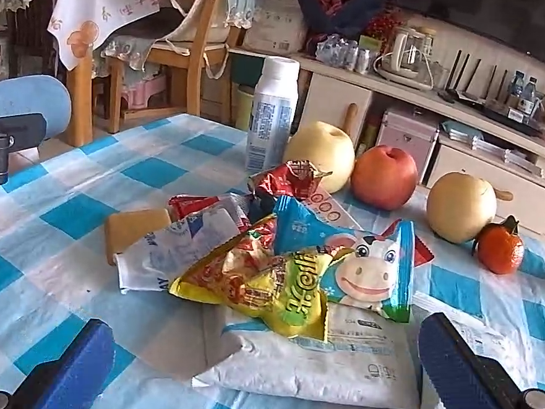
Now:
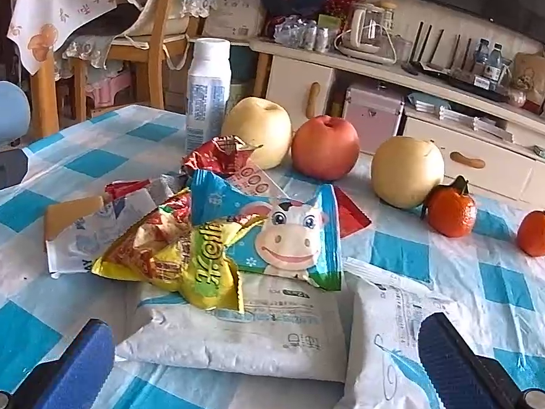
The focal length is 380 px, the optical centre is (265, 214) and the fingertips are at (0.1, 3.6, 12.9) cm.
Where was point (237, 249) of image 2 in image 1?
[324, 279]
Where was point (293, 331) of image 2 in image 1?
[372, 362]
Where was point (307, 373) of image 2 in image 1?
[387, 403]
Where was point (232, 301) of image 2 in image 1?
[317, 330]
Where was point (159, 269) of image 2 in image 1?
[248, 296]
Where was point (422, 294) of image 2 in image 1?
[480, 329]
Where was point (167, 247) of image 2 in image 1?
[260, 274]
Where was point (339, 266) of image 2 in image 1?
[409, 300]
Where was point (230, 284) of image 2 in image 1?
[318, 314]
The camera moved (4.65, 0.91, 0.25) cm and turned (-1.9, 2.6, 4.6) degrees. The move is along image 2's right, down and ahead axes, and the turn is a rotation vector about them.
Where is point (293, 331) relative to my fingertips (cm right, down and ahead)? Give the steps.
Same point in image 1: (372, 362)
Lens distortion: too large to triangulate
Depth by eye ~ 22.0 cm
Right of the camera ~ 1.7 cm
Down from the camera ~ 7.1 cm
From the fingertips = (right, down, depth) - fingertips = (1.7, 7.1, 22.0) - (0.1, 3.6, 12.9) = (1.6, 3.5, 9.1) cm
Between the fingers? no
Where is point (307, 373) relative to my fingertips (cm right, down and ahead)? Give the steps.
Same point in image 1: (387, 403)
Lens distortion: too large to triangulate
Depth by eye ~ 19.6 cm
Right of the camera ~ 2.3 cm
Down from the camera ~ 8.8 cm
From the fingertips = (right, down, depth) - fingertips = (2.3, 8.8, 19.6) - (0.1, 3.6, 12.9) = (2.2, 5.2, 6.7) cm
Between the fingers? no
